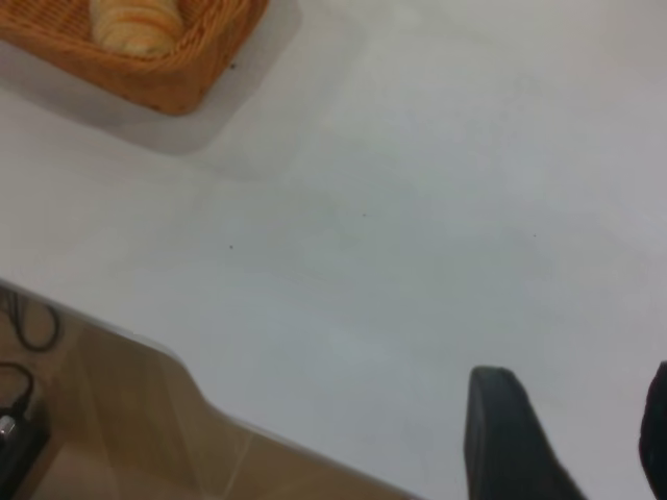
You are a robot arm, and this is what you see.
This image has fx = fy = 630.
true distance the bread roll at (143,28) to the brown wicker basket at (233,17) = 6.4 cm
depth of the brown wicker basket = 45.6 cm
